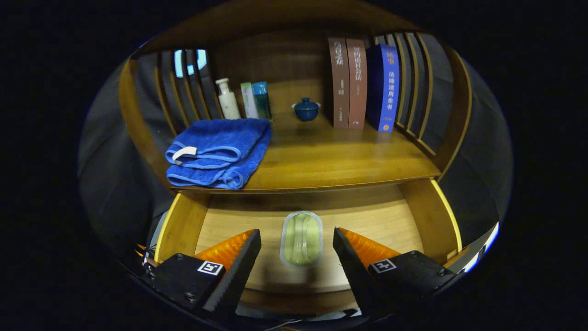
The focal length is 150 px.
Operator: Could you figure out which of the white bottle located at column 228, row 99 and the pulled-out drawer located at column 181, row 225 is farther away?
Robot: The white bottle
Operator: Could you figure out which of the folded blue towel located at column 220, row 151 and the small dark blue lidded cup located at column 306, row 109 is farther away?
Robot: The small dark blue lidded cup
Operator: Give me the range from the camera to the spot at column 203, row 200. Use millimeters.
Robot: 303 millimeters
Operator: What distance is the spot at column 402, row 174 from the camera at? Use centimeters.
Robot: 19.8 centimeters
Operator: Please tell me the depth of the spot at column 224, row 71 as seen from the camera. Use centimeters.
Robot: 33.1 centimeters
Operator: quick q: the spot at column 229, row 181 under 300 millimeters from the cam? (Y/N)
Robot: Y
